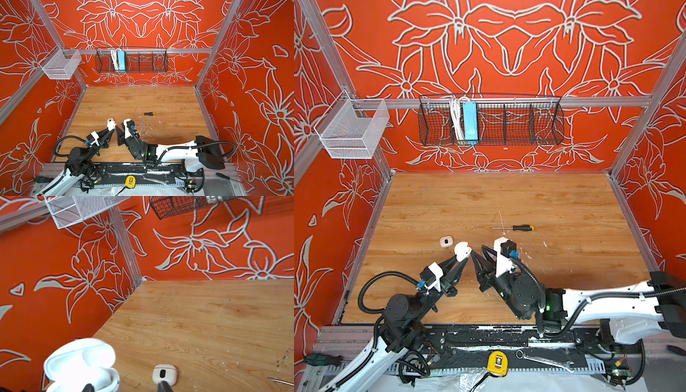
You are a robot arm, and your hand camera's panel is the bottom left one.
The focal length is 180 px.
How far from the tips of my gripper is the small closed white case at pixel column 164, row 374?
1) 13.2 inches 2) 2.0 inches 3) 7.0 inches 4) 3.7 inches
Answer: 1
